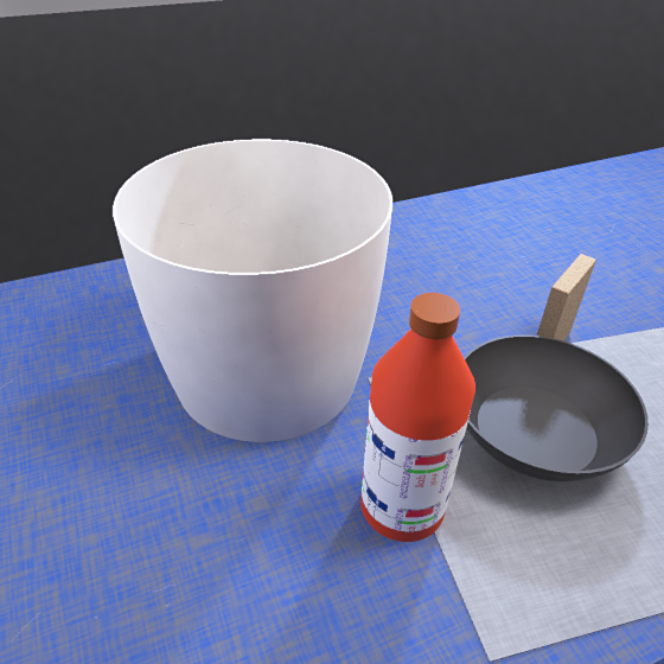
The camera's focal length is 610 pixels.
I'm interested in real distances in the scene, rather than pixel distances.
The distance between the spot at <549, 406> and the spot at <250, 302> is 32.3 cm.
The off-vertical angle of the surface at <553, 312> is 0°.
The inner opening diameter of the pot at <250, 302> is 21.7 cm.
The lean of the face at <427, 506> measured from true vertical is 0°.
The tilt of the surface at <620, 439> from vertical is 35°.
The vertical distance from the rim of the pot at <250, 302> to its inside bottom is 19.5 cm.
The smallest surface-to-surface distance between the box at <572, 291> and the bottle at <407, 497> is 19.3 cm.
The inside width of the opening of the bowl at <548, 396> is 15.9 cm.
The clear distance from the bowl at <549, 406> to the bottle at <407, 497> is 3.4 cm.
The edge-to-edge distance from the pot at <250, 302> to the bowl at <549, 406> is 8.3 cm.
